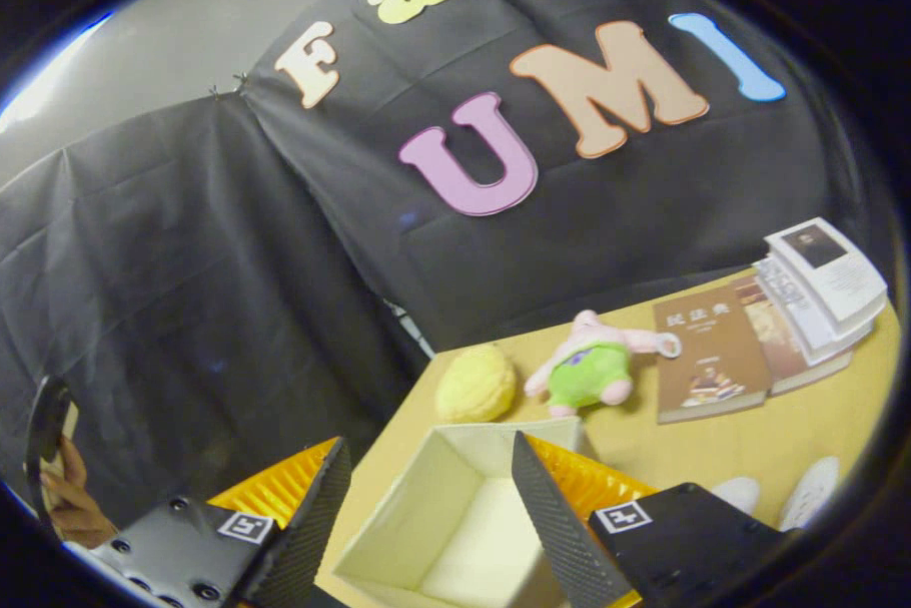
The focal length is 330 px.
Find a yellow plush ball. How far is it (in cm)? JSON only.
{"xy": [475, 384], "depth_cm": 56.2}
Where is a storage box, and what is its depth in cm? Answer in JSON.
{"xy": [463, 532], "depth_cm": 35.3}
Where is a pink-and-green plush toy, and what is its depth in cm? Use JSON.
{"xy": [591, 370], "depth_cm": 42.3}
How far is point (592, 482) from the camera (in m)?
0.091
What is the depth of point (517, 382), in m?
0.637
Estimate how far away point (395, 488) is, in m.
0.311
